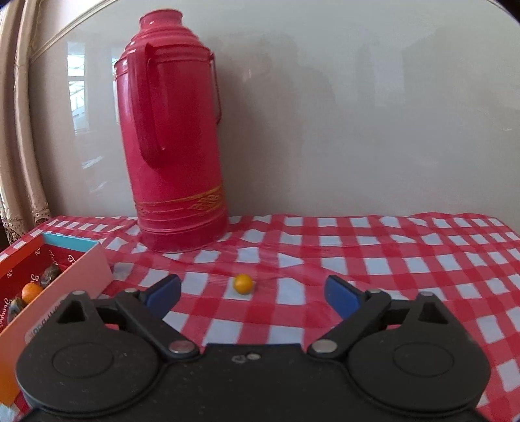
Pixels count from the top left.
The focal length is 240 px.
**Question:** Scrolling through this picture from its upper end, which of the red thermos or the small yellow fruit at (243, 283) do you come across first?
[A] the small yellow fruit
[B] the red thermos
**Answer:** B

**Question:** If this image were a map with north pointing down, which of the red thermos or the small yellow fruit at (243, 283) would lie further north?
[A] the red thermos
[B] the small yellow fruit
**Answer:** B

